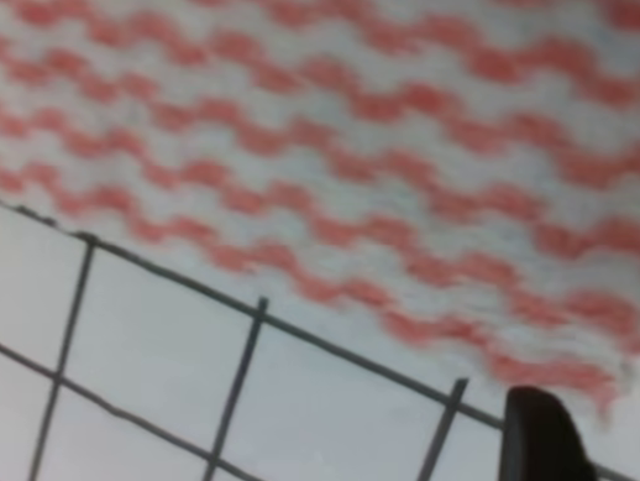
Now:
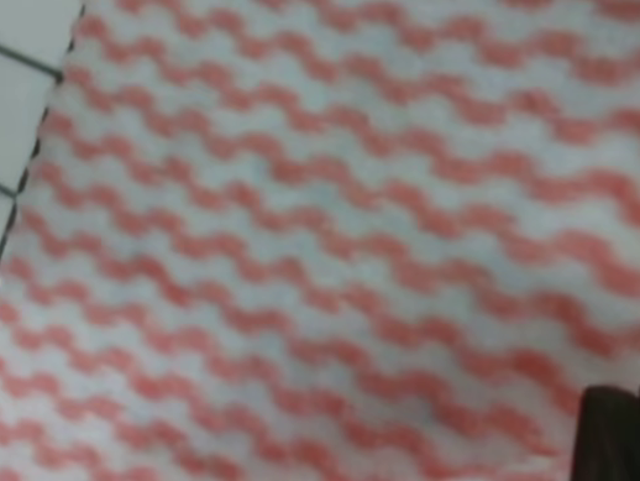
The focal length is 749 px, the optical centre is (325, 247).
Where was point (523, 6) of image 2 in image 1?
out of view
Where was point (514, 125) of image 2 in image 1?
out of view
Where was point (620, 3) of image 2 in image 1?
out of view
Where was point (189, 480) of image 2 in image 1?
[96, 109]
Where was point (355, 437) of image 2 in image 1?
[279, 13]
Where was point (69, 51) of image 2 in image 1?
out of view
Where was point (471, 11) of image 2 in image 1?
out of view
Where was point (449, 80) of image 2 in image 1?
out of view
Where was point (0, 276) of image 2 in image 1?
out of view
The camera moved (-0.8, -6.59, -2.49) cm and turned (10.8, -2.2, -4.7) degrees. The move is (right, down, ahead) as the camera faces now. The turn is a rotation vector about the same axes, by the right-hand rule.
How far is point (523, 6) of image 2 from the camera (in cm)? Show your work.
In image 1: out of view, so can't triangulate
Depth by eye ~ 17.8 cm
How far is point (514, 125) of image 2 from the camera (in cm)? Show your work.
In image 1: out of view, so can't triangulate
Depth by eye ~ 17.7 cm
